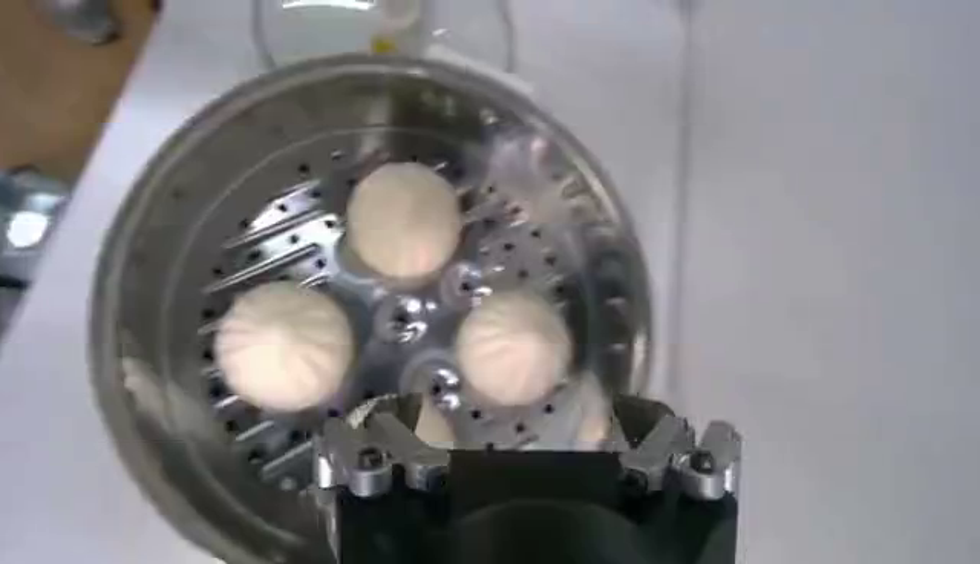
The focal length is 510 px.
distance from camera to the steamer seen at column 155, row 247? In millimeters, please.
Roughly 279 millimeters from the viewpoint.
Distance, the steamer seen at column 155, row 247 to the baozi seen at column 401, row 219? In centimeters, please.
About 13.8 centimeters apart.
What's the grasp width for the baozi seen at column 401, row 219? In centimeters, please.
7.6 centimeters wide.
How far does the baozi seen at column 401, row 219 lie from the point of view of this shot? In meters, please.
Estimated at 0.325 meters.
